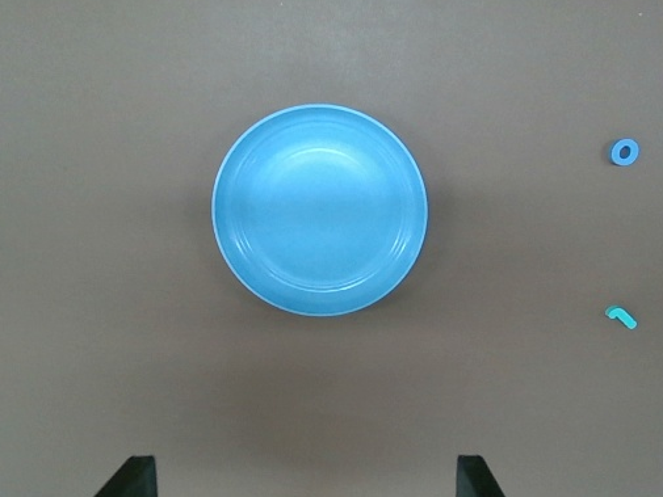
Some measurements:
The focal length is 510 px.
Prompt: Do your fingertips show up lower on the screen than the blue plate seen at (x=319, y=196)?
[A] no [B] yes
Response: B

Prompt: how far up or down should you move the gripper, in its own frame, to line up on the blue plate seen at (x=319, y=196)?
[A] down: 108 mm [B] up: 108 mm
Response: B

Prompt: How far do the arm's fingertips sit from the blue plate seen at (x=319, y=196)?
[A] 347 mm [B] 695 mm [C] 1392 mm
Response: A

